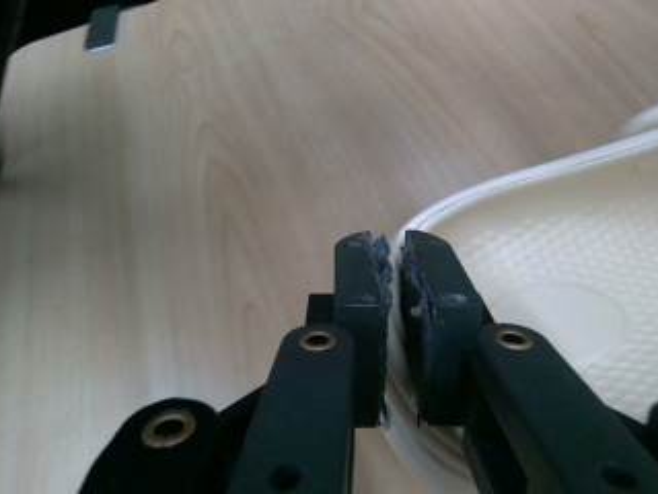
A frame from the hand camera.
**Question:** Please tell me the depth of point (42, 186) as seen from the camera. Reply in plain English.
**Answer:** I'd say 255 millimeters.

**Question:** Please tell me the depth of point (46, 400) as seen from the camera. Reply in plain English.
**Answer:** I'd say 189 millimeters.

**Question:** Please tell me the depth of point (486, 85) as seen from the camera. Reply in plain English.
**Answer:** I'd say 233 millimeters.

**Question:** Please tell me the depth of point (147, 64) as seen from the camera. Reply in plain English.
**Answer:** I'd say 294 millimeters.

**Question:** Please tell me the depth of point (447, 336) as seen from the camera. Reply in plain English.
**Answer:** I'd say 74 millimeters.

